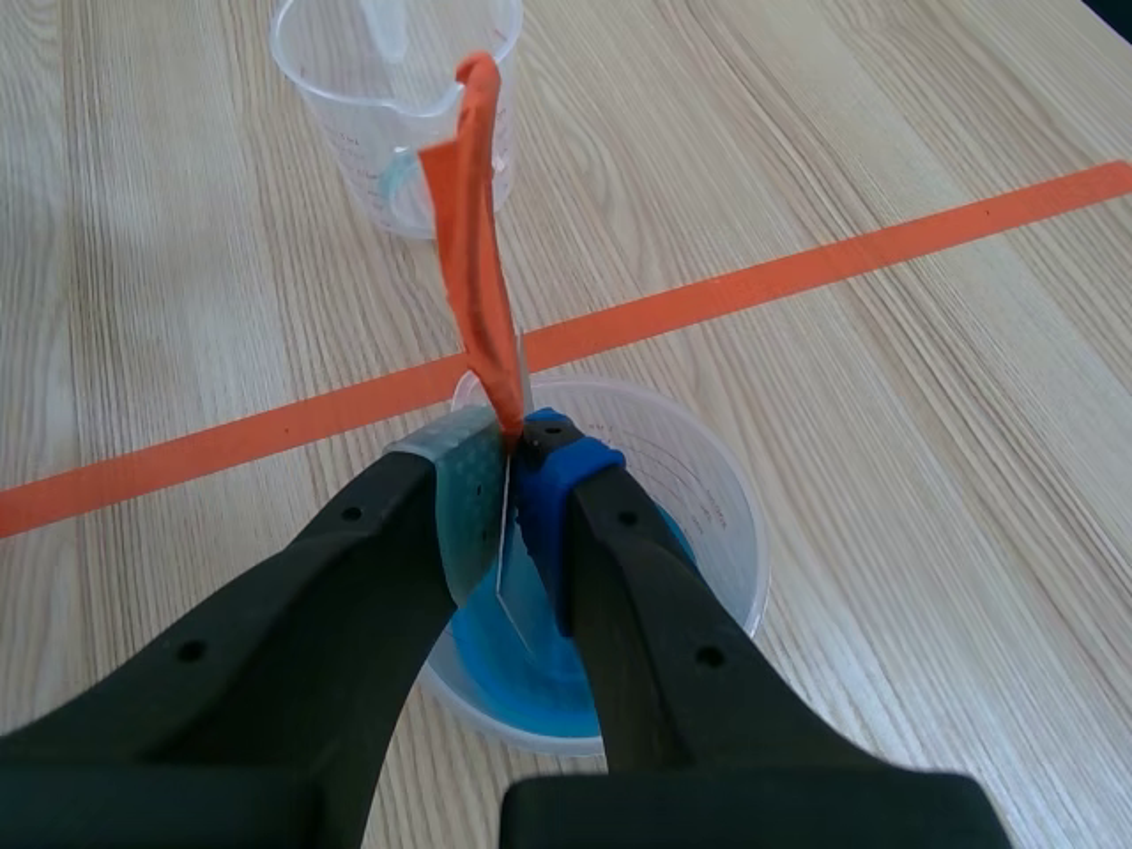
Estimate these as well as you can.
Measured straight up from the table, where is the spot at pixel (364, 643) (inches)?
6.4 inches.
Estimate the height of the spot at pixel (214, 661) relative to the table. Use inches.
7.3 inches.
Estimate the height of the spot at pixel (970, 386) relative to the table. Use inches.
0.0 inches.
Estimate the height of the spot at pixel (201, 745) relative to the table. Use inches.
7.4 inches.
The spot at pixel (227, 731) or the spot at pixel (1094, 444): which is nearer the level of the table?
The spot at pixel (1094, 444).
